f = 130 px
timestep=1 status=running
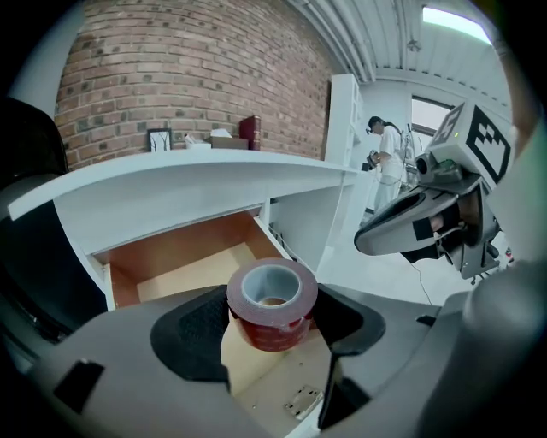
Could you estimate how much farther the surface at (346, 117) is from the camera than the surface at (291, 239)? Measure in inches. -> Approximately 6.3 in.
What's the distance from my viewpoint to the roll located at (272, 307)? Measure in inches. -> Approximately 2.6 in.
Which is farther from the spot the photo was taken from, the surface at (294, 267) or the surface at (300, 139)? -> The surface at (300, 139).
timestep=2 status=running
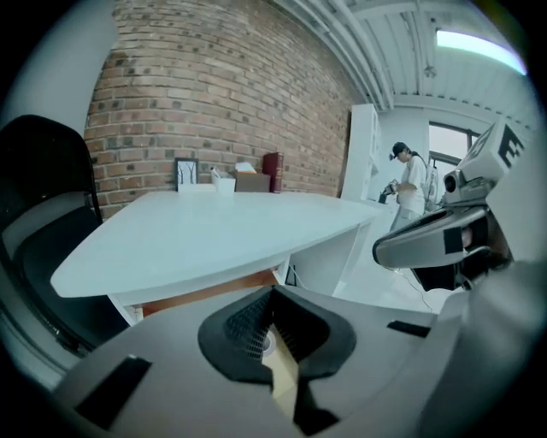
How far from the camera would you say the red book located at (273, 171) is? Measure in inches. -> Approximately 27.7 in.
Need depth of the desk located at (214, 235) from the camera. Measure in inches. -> Approximately 6.9 in.
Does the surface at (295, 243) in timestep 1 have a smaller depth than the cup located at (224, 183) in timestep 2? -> No.
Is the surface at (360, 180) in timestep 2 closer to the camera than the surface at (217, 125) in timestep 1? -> No.
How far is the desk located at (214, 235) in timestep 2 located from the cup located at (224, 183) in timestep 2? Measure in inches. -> Approximately 18.1 in.
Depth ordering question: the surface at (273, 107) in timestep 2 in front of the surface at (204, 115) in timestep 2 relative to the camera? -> No.
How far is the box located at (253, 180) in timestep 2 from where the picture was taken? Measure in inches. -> Approximately 25.6 in.
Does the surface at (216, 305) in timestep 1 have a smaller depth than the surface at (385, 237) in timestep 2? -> Yes.
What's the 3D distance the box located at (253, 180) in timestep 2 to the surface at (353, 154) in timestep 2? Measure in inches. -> Approximately 54.7 in.
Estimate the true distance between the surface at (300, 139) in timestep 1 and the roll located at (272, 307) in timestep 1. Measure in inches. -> Approximately 54.2 in.
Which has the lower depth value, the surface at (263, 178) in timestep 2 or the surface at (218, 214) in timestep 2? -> The surface at (218, 214) in timestep 2.
